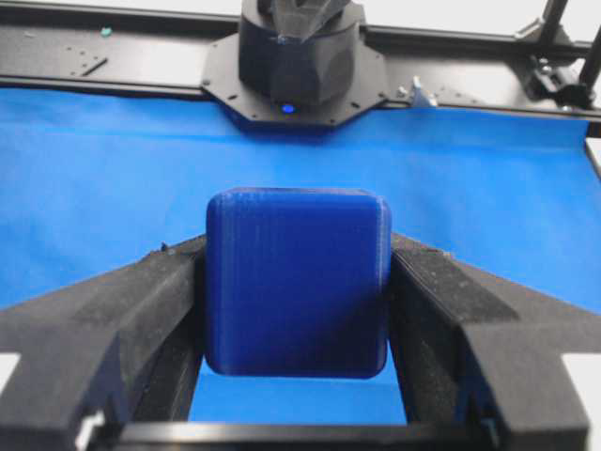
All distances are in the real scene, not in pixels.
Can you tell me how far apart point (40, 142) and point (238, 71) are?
0.20m

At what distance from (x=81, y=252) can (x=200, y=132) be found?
0.566 feet

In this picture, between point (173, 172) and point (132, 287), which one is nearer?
point (132, 287)

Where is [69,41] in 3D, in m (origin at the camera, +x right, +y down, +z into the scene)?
(-0.257, -0.209, 0.692)

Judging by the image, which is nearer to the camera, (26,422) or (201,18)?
(26,422)

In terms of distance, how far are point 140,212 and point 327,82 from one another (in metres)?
0.22

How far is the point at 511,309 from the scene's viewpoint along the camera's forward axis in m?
0.10

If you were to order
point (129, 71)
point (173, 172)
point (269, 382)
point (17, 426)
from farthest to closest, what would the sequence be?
1. point (129, 71)
2. point (173, 172)
3. point (269, 382)
4. point (17, 426)

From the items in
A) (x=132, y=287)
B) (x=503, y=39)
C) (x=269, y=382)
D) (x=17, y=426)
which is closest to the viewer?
(x=17, y=426)

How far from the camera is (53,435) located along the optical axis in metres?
0.09

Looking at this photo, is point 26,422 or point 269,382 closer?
point 26,422

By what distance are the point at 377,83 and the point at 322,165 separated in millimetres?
125

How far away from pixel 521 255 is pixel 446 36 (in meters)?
0.34

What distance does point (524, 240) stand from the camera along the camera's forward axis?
0.51 metres

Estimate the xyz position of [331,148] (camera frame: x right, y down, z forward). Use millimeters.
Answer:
(40, -70, 577)

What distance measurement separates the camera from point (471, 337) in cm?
9.1

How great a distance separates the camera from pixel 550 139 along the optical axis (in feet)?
1.96

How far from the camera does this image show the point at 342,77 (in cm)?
59.3

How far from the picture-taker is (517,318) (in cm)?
9.4

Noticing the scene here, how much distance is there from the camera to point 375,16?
0.78m

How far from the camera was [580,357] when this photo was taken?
87 mm

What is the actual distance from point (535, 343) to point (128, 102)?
0.56 m

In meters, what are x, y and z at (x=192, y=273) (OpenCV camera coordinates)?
(-0.023, 0.012, 0.138)
